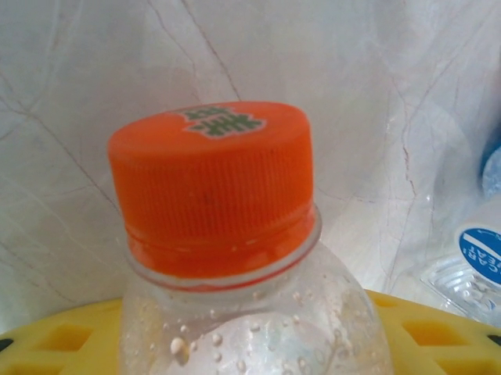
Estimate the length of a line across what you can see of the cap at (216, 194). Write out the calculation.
Actual size ≈ 3.6 cm
Edges: (203, 105), (229, 275)
Apparent size = sqrt((229 - 203)^2 + (275 - 105)^2) = 172 px
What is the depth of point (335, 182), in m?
0.10
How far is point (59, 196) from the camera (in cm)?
6.1
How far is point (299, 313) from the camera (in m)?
0.06
